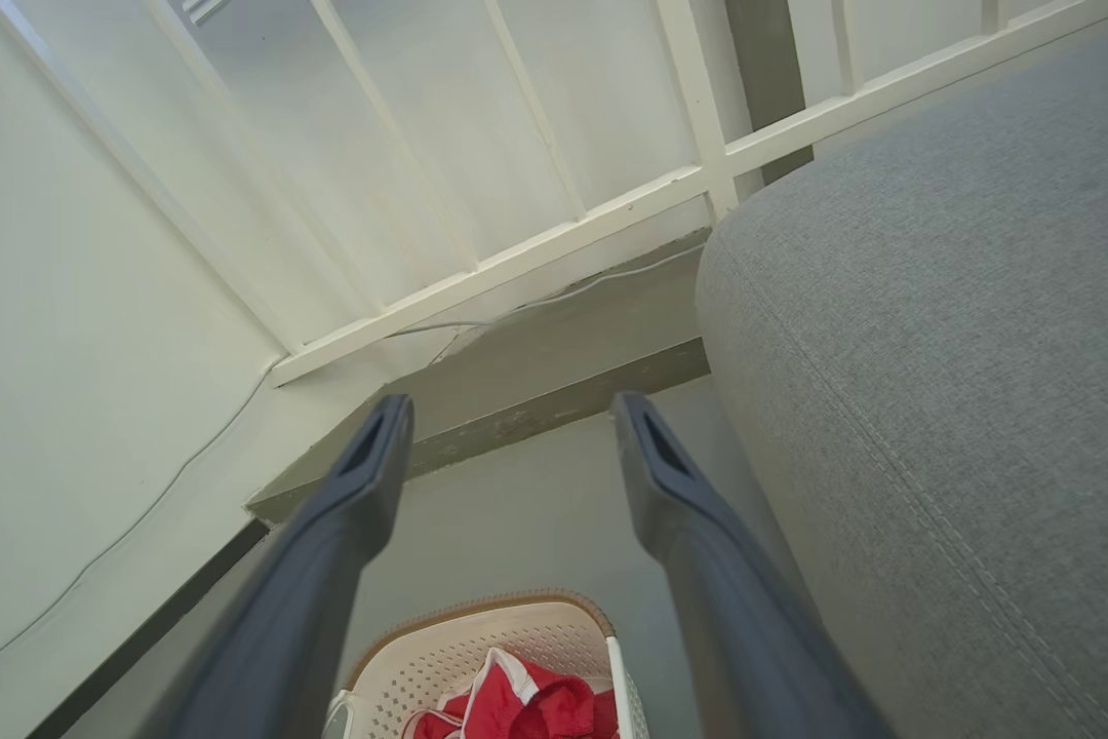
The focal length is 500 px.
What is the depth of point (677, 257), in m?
0.939
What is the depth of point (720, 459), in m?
0.645
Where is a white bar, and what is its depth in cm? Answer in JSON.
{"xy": [679, 186], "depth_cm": 75.1}
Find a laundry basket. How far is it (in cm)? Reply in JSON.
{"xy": [547, 624], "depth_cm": 48.6}
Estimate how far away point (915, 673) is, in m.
0.202
